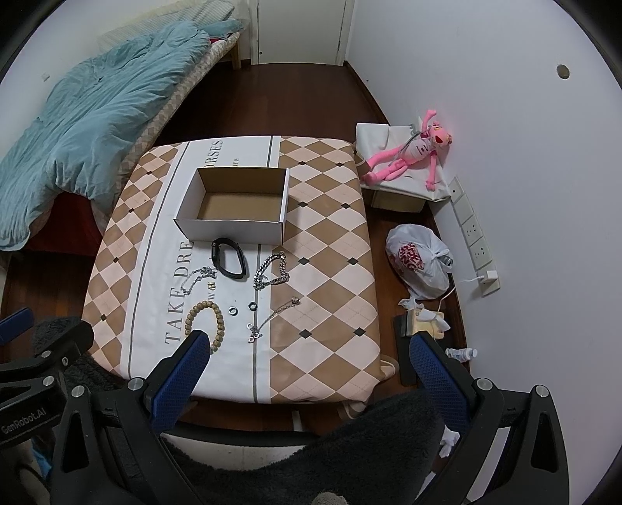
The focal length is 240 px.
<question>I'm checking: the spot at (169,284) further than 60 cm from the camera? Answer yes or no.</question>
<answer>No.</answer>
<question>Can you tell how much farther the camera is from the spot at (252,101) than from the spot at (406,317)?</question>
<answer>58.6 cm.</answer>
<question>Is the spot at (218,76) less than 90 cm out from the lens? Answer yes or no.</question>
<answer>No.</answer>
